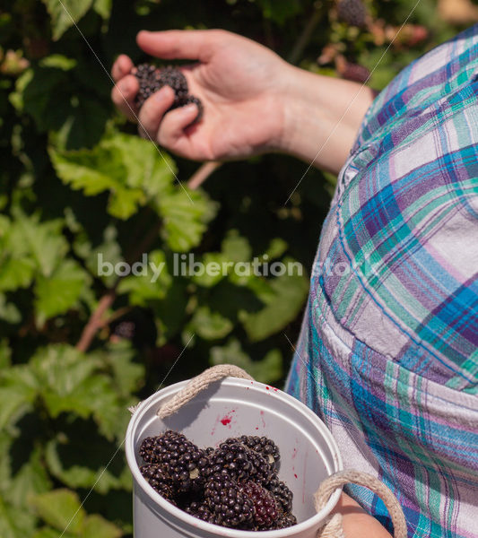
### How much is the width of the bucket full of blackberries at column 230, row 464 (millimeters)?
Just about 107 mm.

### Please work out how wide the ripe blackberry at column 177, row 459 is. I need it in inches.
Looks like 0.8 in.

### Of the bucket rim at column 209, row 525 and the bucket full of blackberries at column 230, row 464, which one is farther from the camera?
The bucket full of blackberries is deeper.

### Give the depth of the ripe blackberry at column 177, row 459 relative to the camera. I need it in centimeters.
About 43.5 cm.

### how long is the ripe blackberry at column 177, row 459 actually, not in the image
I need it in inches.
1.4 in.

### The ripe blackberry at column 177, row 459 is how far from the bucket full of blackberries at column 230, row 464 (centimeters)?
Looks like 2.9 cm.

